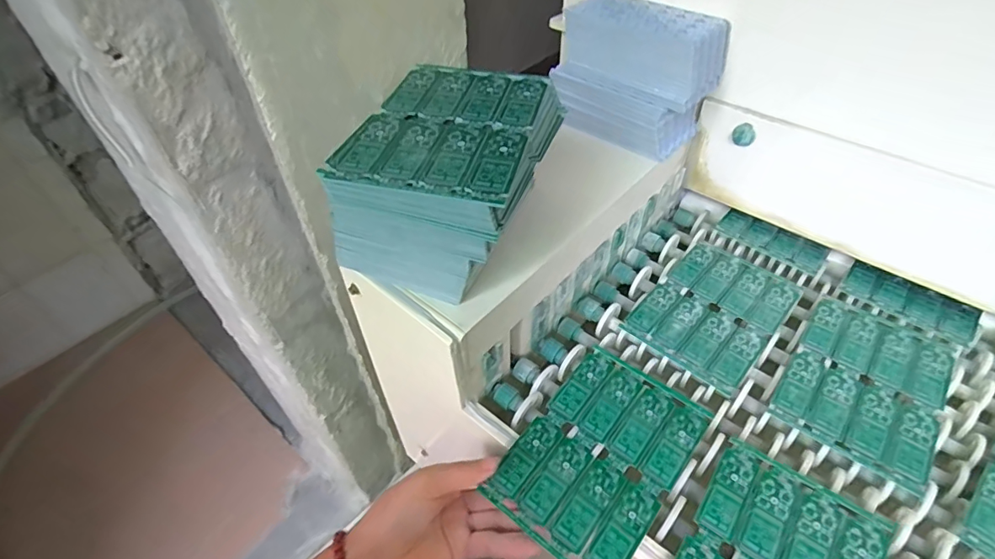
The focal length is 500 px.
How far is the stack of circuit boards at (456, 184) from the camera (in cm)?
40.3
